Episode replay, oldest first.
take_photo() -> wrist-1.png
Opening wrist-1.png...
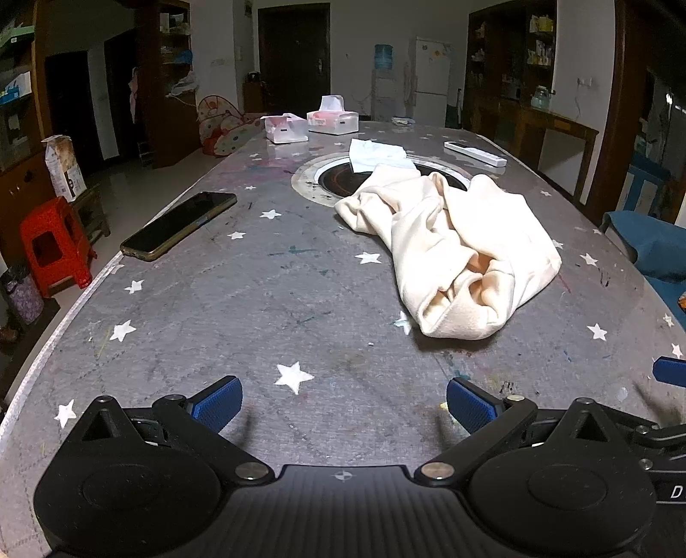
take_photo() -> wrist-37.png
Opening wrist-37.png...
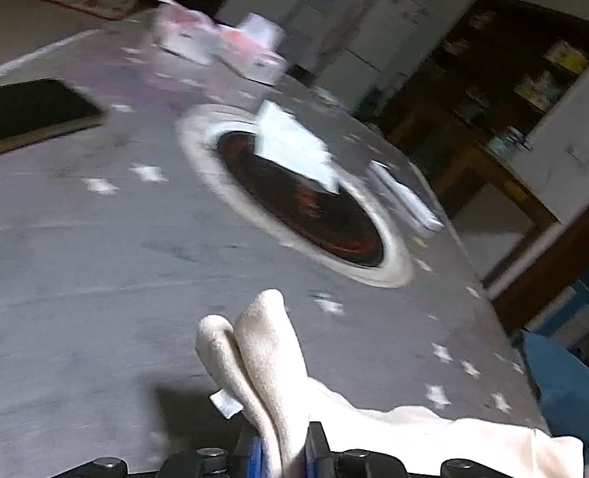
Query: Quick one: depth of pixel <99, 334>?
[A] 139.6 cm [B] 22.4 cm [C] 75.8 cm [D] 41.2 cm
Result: B
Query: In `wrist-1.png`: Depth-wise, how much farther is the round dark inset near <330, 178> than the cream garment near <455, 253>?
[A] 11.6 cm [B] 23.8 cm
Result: B
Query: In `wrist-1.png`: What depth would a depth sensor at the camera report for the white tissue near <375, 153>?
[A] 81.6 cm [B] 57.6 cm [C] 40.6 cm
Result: B
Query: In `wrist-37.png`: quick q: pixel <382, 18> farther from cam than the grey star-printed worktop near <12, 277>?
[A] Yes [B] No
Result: A
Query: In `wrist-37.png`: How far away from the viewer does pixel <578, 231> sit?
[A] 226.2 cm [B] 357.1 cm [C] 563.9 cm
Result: A
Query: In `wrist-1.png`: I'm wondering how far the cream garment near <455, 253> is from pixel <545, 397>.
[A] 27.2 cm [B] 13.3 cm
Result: B
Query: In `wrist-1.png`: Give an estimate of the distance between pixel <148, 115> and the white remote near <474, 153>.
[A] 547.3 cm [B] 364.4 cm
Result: B
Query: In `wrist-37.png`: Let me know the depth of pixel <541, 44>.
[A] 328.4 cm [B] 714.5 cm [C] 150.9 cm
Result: A
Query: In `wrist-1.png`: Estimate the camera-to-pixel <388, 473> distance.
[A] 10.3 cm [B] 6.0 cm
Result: B
